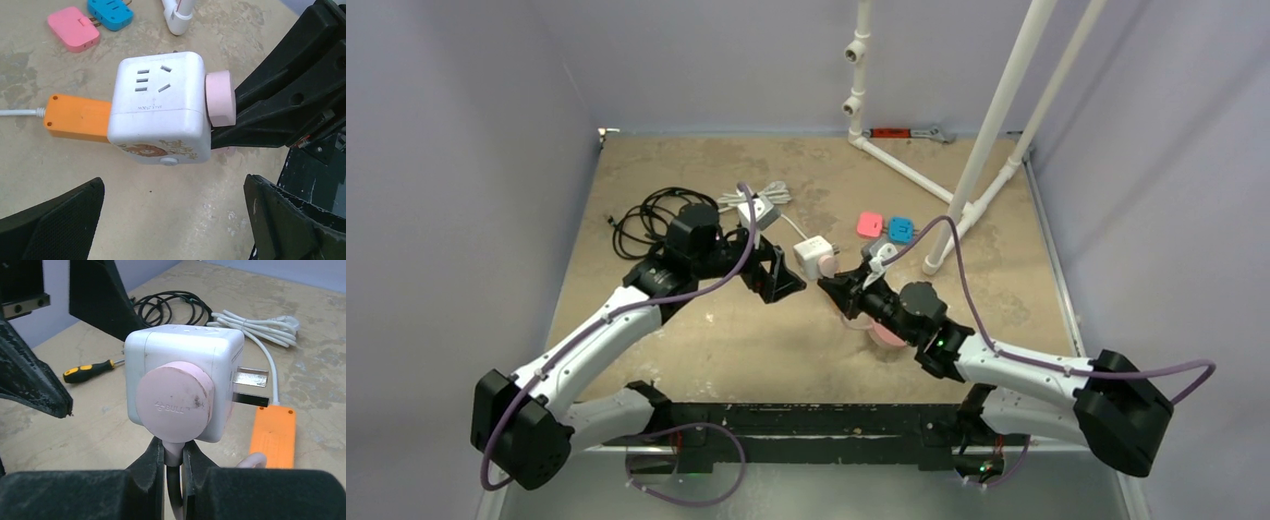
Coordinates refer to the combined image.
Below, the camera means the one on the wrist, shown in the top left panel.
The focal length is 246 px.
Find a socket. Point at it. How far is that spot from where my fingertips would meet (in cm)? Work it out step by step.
Where the fingertips would meet: at (177, 179), depth ≈ 14.8 cm
Socket: at (76, 117), depth ≈ 31.3 cm
Forward = object depth - fingertip depth = 31.3 - 14.8 = 16.5 cm
Right of the fingertips ≈ -13.8 cm
Down from the fingertips ≈ -5.2 cm
Total distance = sqrt(forward^2 + right^2 + down^2) = sqrt(16.5^2 + (-13.8)^2 + (-5.2)^2) = 22.1 cm
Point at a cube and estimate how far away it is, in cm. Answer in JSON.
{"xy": [159, 111], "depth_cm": 13.5}
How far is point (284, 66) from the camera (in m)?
0.169
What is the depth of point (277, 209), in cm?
11.1
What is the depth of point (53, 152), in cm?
31.9
